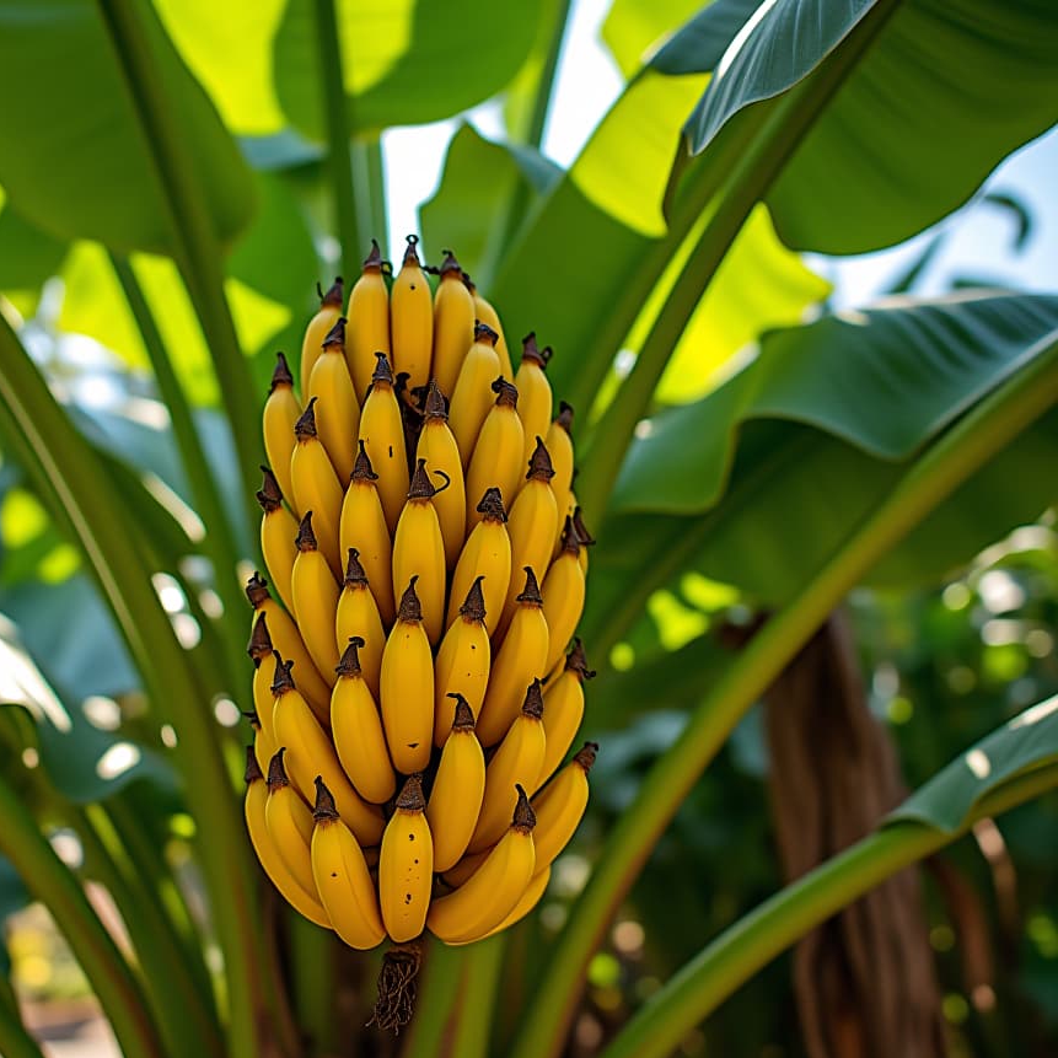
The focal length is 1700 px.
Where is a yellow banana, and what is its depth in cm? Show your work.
Location: (317, 758)
Endpoints: (277, 655), (372, 843)
Span in pixels = sqrt((372 - 277)**2 + (843 - 655)**2) = 211 px
Physical span ~ 16.3 cm
Depth = focal length * physical span / span in pixels = 1700 * 16.3 / 211 = 131.3 cm
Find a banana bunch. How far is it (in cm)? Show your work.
Location: (417, 619)
Endpoints: (417, 242), (417, 936)
Span in pixels = 936 - 242 = 694 px
Physical span ~ 54.3 cm
Depth = focal length * physical span / span in pixels = 1700 * 54.3 / 694 = 133.0 cm
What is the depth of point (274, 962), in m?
1.782
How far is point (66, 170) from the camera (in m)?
1.882
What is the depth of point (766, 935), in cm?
174.4
